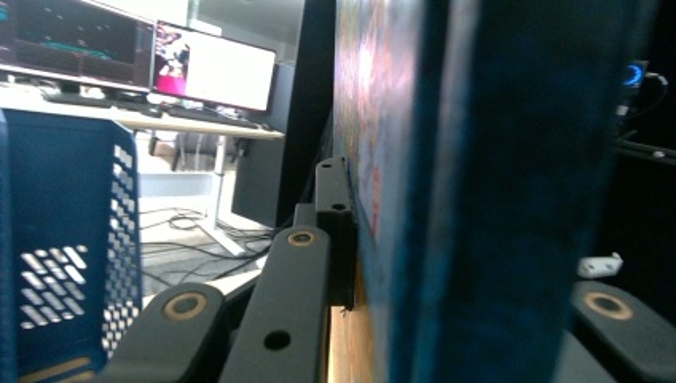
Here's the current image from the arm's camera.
Point (362, 324) has a depth from the camera of 7.9 cm.
Looking at the book at (447, 184) and the holder at (72, 264), the camera sits closer to the book.
In camera coordinates, point (133, 107) has a depth of 164.8 cm.
The depth of point (436, 311) is 4.6 cm.
Between point (297, 348) and point (294, 190), the object deeper in the scene is point (294, 190).
Point (590, 139) sits 3.9 cm from the camera.
